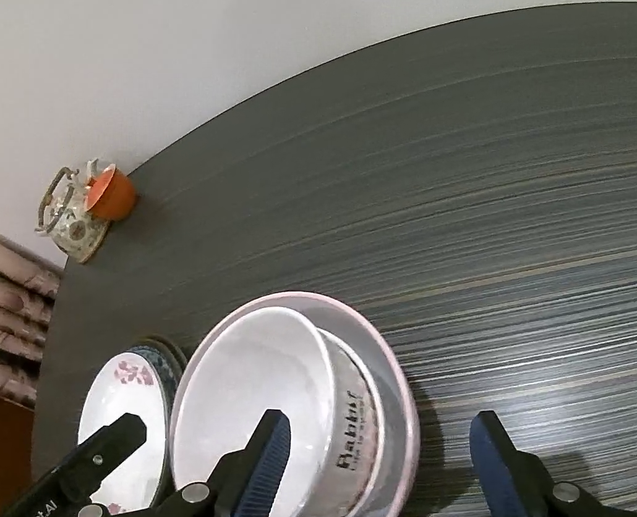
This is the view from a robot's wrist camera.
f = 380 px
### What's nearer the camera in this picture, the surface at x=153, y=75 or the surface at x=535, y=336?
surface at x=535, y=336

### Is the larger pink-rimmed white bowl near x=381, y=370 less than 200 millimeters from the camera? (Y/N)
If it isn't there, say n/a.
Y

### The surface at x=176, y=116 and the surface at x=514, y=228: distance (mm)?
504

